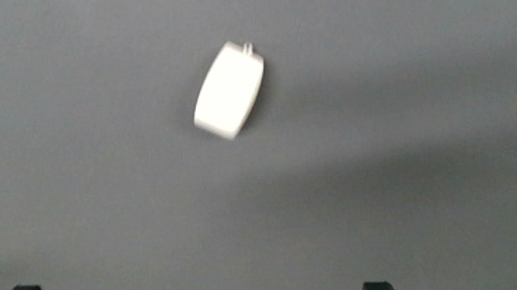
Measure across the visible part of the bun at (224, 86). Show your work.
Real size ~ 4.2 cm
Edge pixels: (204, 78), (258, 99)
Size in the image = sqrt((258 - 204)**2 + (99 - 78)**2) = 58 px
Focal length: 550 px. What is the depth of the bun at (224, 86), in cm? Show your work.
Depth = focal length * real size / size in the image = 550 * 4.2 / 58 = 39.8 cm
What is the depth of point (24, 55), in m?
0.424
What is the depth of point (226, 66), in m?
0.402
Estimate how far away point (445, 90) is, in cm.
41.5
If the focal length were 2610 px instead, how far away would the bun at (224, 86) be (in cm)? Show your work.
Depth = focal length * real size / size in the image = 2610 * 4.2 / 58 = 189.0 cm
